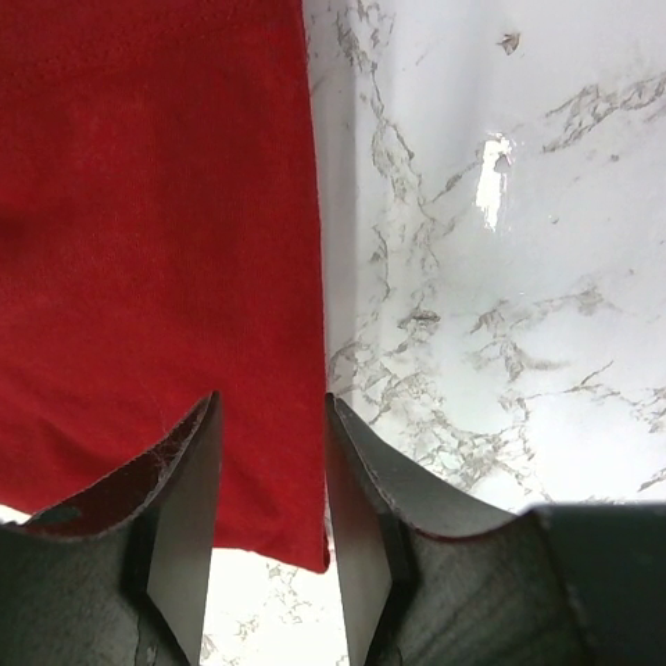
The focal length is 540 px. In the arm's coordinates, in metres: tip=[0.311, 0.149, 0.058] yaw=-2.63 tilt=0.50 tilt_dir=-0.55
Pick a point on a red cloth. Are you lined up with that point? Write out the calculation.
Red cloth: at (78, 229)
Going straight down, the gripper lands at: (300, 348)
Offset right in the picture ≈ -0.072 m
Offset up in the picture ≈ 0.038 m
Picture right, in the arm's axes = (cos(yaw), sin(yaw)) = (cos(-2.63), sin(-2.63)) = (-0.872, -0.490)
Picture up, in the arm's axes = (-sin(yaw), cos(yaw)) = (0.490, -0.872)
Move = offset right × picture right + offset up × picture up = -0.072 × (-0.872, -0.490) + 0.038 × (0.490, -0.872) = (0.081, 0.002) m
Goal = tip + move = (0.311, 0.149) + (0.081, 0.002) = (0.392, 0.151) m
Distance to move = √(0.081² + 0.002²) = 0.081 m
Lined up (within 0.02 m)? 0.081 ≥ 0.02, so no
